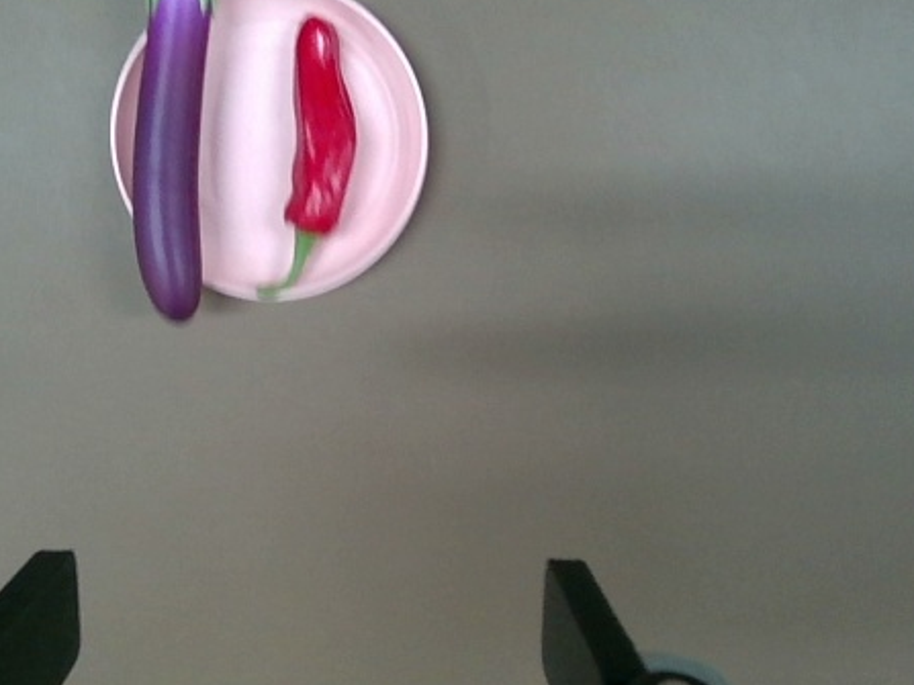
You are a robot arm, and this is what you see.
(1) How far sideways must you move the gripper to be aligned with the plate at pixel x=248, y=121?
(A) right 6 cm
(B) left 6 cm
Solution: B
(2) Distance the end effector must still advance to draw level with the plate?
(A) 119 cm
(B) 36 cm
(C) 54 cm
(D) 80 cm
Solution: B
(3) i need the depth for the chili pepper at pixel x=326, y=117
(A) 48 cm
(B) 24 cm
Solution: A
(4) My hand camera: how far up or down to the chili pepper at pixel x=326, y=117 from my aim?
(A) up 15 cm
(B) down 15 cm
Solution: A
